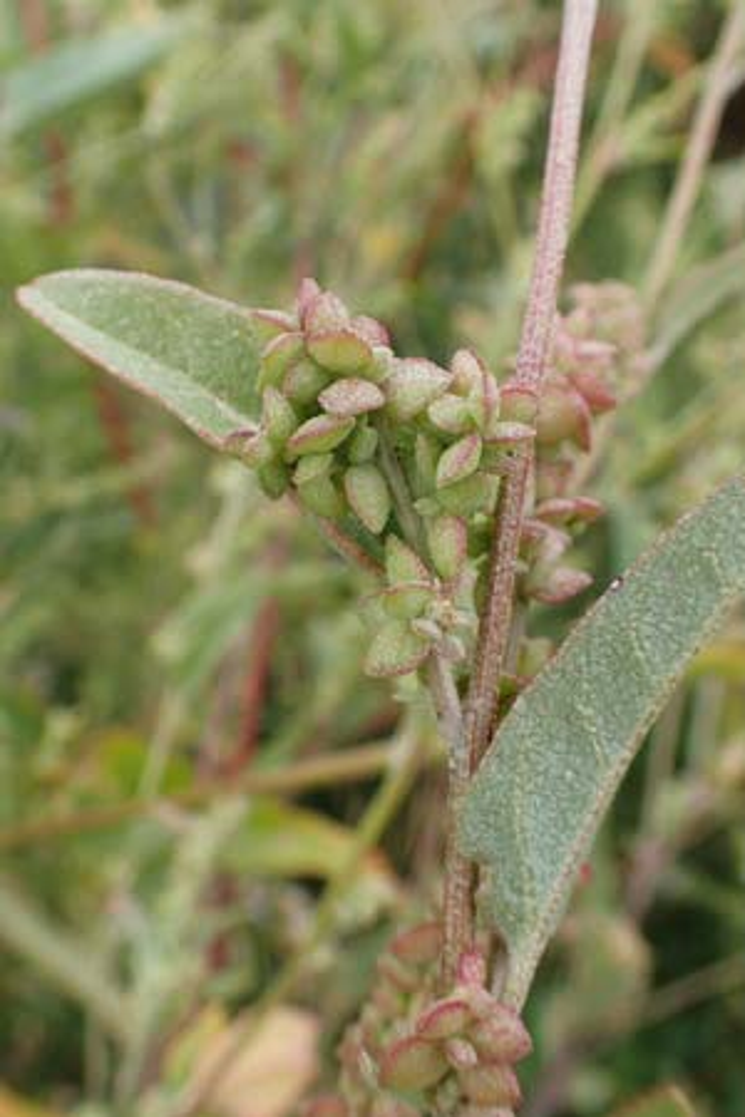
* **the seed capsule @ (368,497) depth value:** 0.154 metres
* **3D distance between the flower cluster @ (433,455) and the spot at (649,636):** 0.016 metres
* **sensor-to-narrow lanceolate leaf @ (157,341) distance:** 0.171 metres
* **distance from camera to the spot at (664,671):** 0.153 metres
* **distance camera to the flower cluster @ (433,455):** 0.155 metres
* **the spot at (348,366) depth estimate:** 0.152 metres
